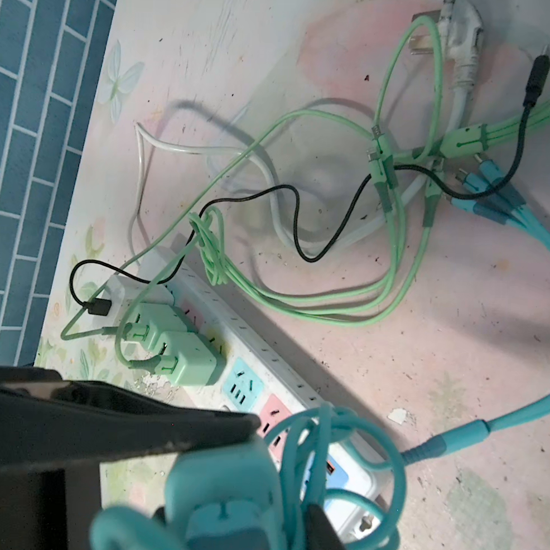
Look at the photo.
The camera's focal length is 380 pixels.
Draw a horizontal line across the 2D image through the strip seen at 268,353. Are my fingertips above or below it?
In the 2D image, the fingertips are below the strip seen at 268,353.
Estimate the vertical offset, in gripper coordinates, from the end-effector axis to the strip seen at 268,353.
The up/down offset of the strip seen at 268,353 from the tool axis, in the gripper's own frame, is 78 mm down.
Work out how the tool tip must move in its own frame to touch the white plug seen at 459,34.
I'd say 135 mm to the right, 123 mm up and 201 mm forward.
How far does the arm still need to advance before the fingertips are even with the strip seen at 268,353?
Close to 193 mm.
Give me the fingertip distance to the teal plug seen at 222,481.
Estimated at 19 mm.
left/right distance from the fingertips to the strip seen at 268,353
Something like 31 mm to the right.
